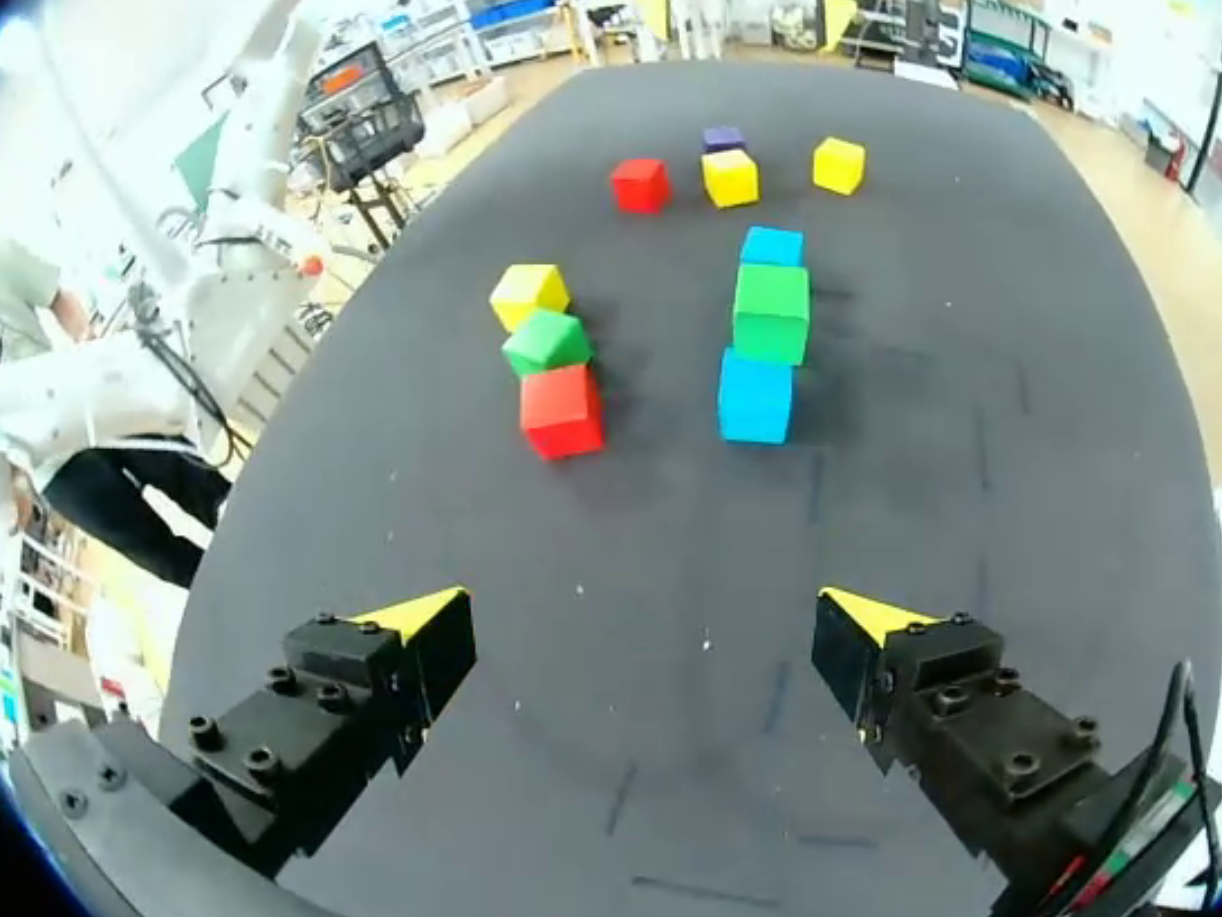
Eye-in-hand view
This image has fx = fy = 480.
Which way would you flick the green cube at (772, 294), left or right from the camera's view, to widen its gap to the yellow cube at (528, 288)?
(1) right
(2) left

1

Suppose this picture is shown in a mirrored, selfie-style preview. Does the green cube at (772, 294) appear on the left or right side of the yellow cube at (528, 288)?
(1) left
(2) right

1

To shrink the gap between the red cube at (559, 400) and the blue cube at (758, 391), which way in the picture should the red cube at (559, 400) be slid, right or left?
(1) left
(2) right

2

If you flipped this picture across its horizontal axis, on which side of the blue cube at (758, 391) would the red cube at (559, 400) be: right or left?
(1) right
(2) left

2

